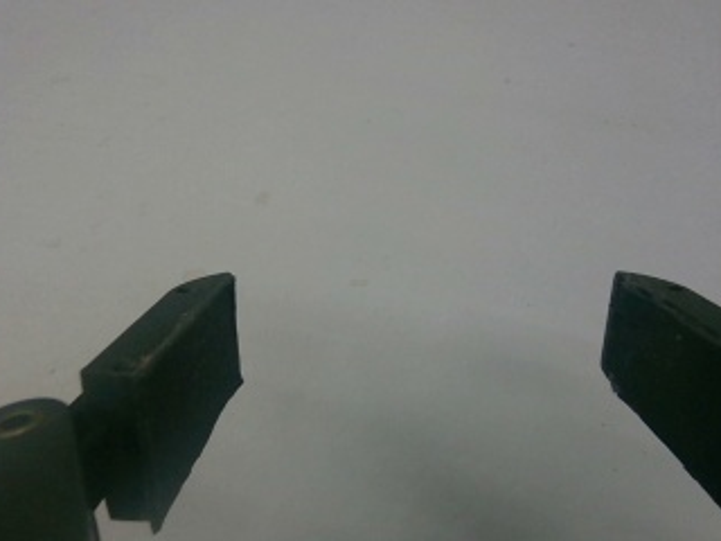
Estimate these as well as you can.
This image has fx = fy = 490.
Question: Could you check if the spot at 176,43 is closer to the camera than 10 cm?
[a] No [b] Yes
Answer: [a]

Question: How far from the spot at 582,231 is the spot at 21,39?
[a] 73.7 cm [b] 155.3 cm [c] 35.0 cm
Answer: [c]

Question: Tell me how far into the scene the spot at 582,231 sits, measured from the camera.
[a] 18.4 cm [b] 9.0 cm [c] 4.5 cm
Answer: [a]

Question: Could you estimate how far the spot at 152,242 is from the camera?
[a] 19.1 cm [b] 28.2 cm
Answer: [a]

Question: Looking at this photo, what's the depth of the spot at 285,154?
[a] 68.9 cm [b] 38.9 cm [c] 22.0 cm [d] 12.4 cm
Answer: [c]

Question: Length of the straight line joining the spot at 508,316 and the spot at 152,242?
[a] 13.5 cm [b] 23.2 cm [c] 4.6 cm [d] 7.9 cm
Answer: [a]

Question: How far apart, point to point, are the spot at 555,161 and the spot at 285,154?
[a] 20.1 cm [b] 11.8 cm
Answer: [b]

